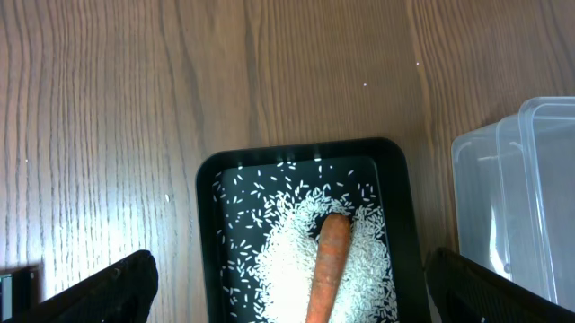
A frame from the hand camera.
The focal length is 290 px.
The remaining forward travel before the fingers are even with the black tray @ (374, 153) is 19.8 centimetres.
Ignoring sideways offset, the carrot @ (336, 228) is ahead of the fingertips along the gripper's axis by 14.0 centimetres.
The black tray is positioned to the gripper's right.
